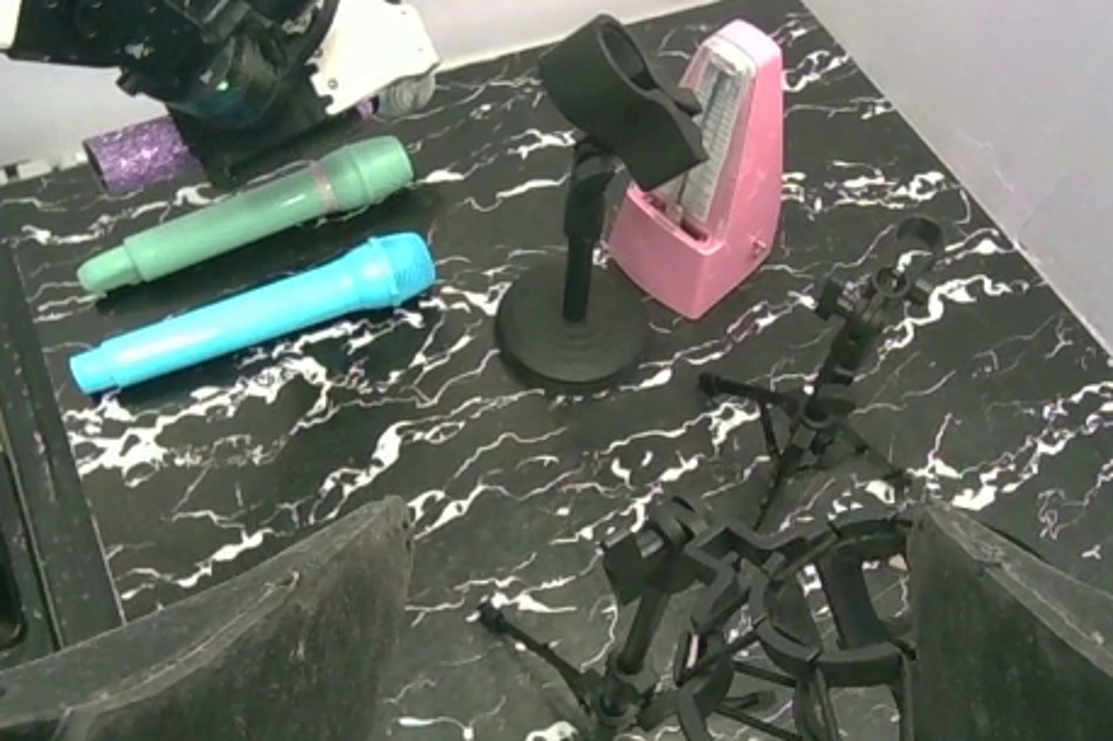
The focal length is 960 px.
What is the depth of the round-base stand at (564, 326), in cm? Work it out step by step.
Physical span ≈ 10.8 cm
Opposite edges: (496, 318), (648, 338)
Apparent span = √((648 - 496)² + (338 - 318)²) = 153 px
Distance = focal length · physical span / apparent span = 960 · 10.8 / 153 = 67.8 cm
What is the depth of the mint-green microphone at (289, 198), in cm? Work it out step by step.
Physical span ≈ 23.2 cm
Opposite edges: (81, 271), (407, 158)
Apparent span = √((407 - 81)² + (271 - 158)²) = 345 px
Distance = focal length · physical span / apparent span = 960 · 23.2 / 345 = 64.6 cm
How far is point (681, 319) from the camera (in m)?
0.71
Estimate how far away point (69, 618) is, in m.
0.54
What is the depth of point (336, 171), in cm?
68.5
